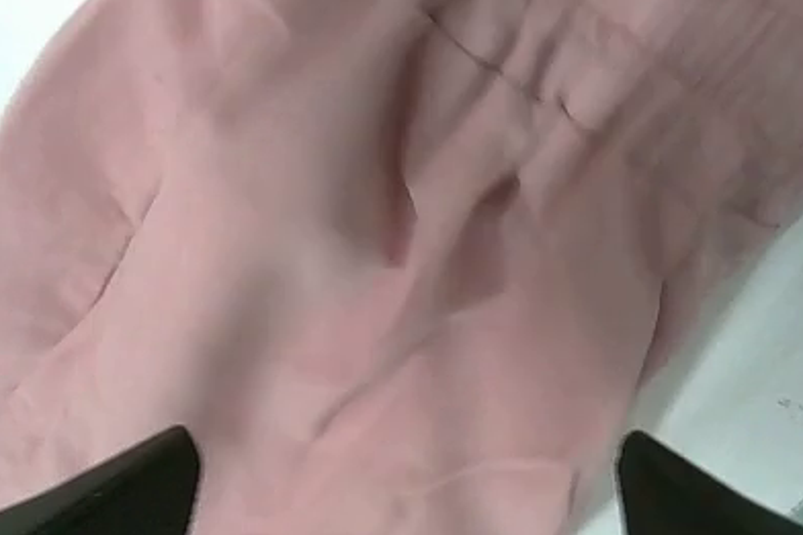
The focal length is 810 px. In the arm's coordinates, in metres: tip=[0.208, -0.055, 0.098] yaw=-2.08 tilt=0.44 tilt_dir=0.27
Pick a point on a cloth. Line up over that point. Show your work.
Cloth: at (367, 189)
Spot straight below the gripper: (505, 273)
Offset right in the image ≈ -0.035 m
Offset up in the image ≈ 0.020 m
Image right, in the arm's axes = (cos(yaw), sin(yaw)) = (cos(-2.08), sin(-2.08)) = (-0.487, -0.873)
Image up, in the arm's axes = (-sin(yaw), cos(yaw)) = (0.873, -0.487)
Move = offset right · image right + offset up · image up = -0.035 · (-0.487, -0.873) + 0.020 · (0.873, -0.487) = (0.035, 0.021) m
New position = tip + move = (0.208, -0.055) + (0.035, 0.021) = (0.243, -0.034) m
Distance to move = √(0.035² + 0.021²) = 0.041 m
Lined up already (within 0.02 m)? 0.041 ≥ 0.02, so no
